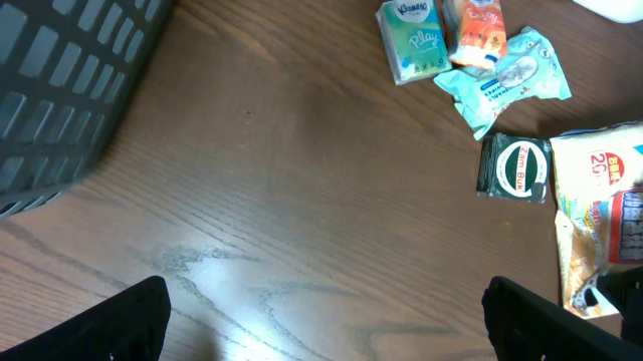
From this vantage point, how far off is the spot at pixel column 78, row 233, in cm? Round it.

It's roughly 30 cm from the lens.

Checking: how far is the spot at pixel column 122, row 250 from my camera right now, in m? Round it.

Roughly 0.30 m from the viewpoint.

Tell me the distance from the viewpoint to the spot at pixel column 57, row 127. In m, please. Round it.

Estimated at 0.20 m.

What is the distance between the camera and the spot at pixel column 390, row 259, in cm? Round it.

About 33 cm from the camera.

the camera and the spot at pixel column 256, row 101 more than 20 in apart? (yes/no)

no

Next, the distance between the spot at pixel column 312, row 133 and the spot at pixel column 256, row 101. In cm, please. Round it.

Close to 6 cm.

